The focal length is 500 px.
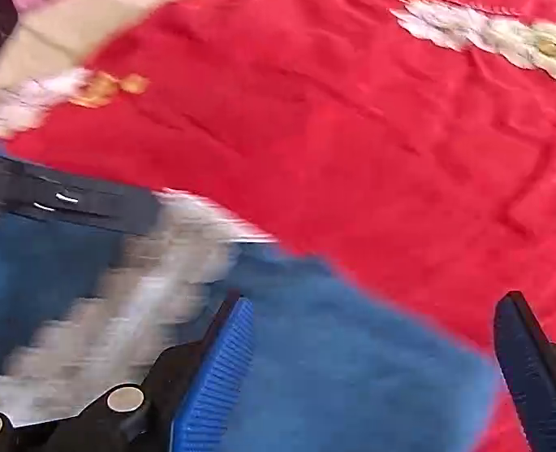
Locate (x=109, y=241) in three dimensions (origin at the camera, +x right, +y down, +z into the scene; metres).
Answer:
(-0.084, 0.009, 0.240)

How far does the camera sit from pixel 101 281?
22.4 cm

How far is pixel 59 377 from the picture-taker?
19.0 cm

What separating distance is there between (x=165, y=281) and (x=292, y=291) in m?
0.055

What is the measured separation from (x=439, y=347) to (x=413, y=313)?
3.8cm

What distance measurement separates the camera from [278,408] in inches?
7.17

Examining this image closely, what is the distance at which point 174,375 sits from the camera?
0.093 meters

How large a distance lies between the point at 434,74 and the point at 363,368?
0.241m

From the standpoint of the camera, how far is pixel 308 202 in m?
0.273

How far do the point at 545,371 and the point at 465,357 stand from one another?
10.1 centimetres

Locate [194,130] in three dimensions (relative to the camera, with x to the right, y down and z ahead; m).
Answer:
(-0.057, -0.063, 0.329)

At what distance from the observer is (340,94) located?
1.078ft

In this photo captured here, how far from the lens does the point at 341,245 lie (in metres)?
0.252

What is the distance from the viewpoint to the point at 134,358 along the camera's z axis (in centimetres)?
19.4

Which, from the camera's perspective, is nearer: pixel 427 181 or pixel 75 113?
pixel 427 181

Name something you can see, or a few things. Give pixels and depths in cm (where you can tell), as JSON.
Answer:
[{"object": "pants", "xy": [338, 412], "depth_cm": 17.6}, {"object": "lace", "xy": [144, 306]}]

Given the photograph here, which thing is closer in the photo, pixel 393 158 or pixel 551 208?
pixel 551 208

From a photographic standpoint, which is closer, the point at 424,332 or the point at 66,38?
the point at 424,332
